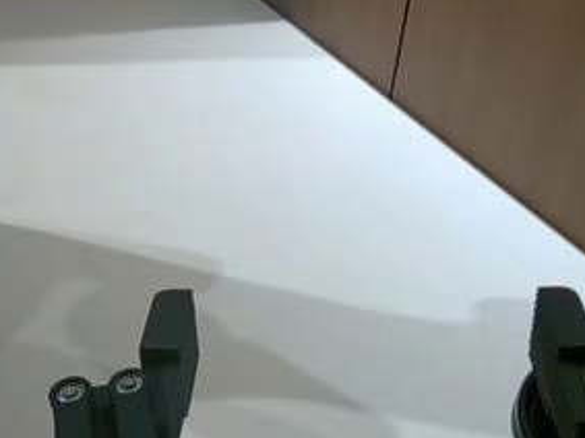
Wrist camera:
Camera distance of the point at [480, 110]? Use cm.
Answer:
65.2 cm
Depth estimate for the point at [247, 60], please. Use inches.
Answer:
29.8 in
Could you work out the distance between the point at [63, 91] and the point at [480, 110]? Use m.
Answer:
0.342 m
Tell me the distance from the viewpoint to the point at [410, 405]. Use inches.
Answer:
16.8 in
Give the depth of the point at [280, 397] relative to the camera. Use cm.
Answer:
42.0 cm
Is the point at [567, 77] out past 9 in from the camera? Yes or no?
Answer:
yes
